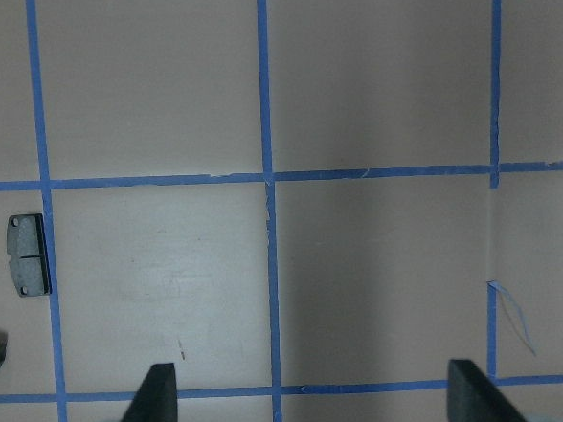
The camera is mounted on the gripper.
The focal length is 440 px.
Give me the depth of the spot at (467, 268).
It's roughly 49.2cm from the lens.
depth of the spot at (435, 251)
It's about 49.0cm away.
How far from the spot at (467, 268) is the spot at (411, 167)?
Somewhere around 12.8cm.
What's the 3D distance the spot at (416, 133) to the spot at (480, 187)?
approx 9.1cm
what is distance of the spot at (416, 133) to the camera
Its depth is about 47.8cm.
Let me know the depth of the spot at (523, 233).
It's about 49.0cm away.
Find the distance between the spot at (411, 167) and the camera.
About 48.1cm.
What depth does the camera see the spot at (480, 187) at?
Looks like 48.5cm.
